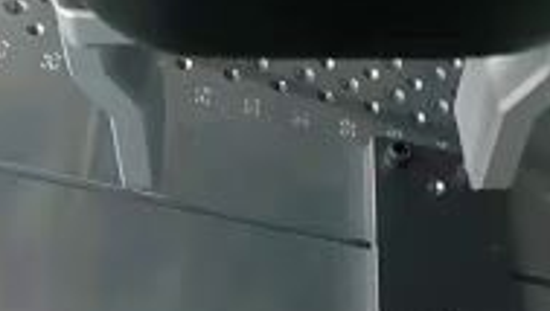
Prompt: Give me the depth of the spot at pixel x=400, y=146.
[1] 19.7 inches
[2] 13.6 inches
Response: [2] 13.6 inches

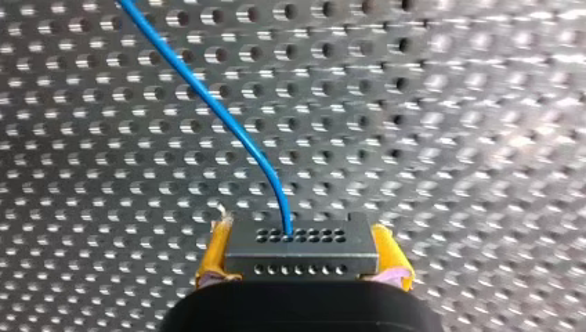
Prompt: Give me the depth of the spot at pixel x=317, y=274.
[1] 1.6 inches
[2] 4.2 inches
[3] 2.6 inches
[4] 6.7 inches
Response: [2] 4.2 inches

